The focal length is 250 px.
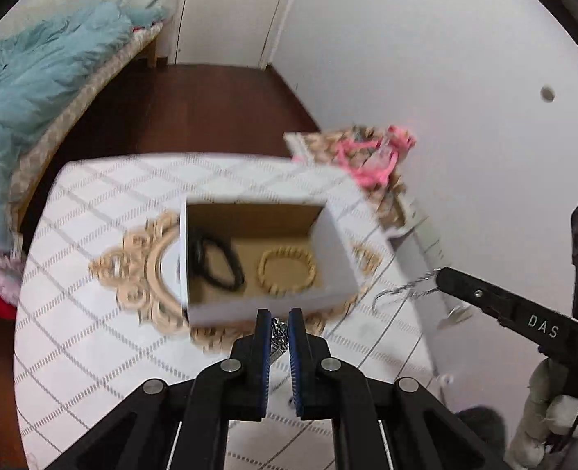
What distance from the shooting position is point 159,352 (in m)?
0.21

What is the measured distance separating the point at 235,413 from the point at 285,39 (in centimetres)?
233.1

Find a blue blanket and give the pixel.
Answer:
[17,103]

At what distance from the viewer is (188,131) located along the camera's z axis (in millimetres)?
1131

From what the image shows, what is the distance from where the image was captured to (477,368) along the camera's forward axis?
0.53 m

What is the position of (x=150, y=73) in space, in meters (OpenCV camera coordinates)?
(-1.075, -1.318, 1.481)

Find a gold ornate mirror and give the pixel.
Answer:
(144,267)

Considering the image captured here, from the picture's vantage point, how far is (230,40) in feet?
5.53

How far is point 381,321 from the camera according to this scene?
31.5cm

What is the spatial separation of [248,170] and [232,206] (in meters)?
0.15

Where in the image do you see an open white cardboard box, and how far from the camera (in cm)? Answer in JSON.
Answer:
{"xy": [271, 299], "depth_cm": 21.4}

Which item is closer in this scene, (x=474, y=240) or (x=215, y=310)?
(x=215, y=310)

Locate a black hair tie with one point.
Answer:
[214,262]

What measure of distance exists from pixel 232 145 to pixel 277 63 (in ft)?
4.34

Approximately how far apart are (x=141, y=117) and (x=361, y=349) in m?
1.45

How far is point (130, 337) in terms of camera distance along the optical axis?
208mm

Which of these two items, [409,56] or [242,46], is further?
[242,46]

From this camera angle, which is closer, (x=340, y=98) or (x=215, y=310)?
(x=215, y=310)

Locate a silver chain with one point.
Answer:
(279, 338)

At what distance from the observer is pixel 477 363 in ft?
1.75

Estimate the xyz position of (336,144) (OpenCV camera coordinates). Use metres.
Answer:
(0.188, -0.354, 0.927)

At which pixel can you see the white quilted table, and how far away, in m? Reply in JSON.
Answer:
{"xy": [83, 340], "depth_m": 0.183}

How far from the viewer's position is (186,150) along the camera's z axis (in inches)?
40.85
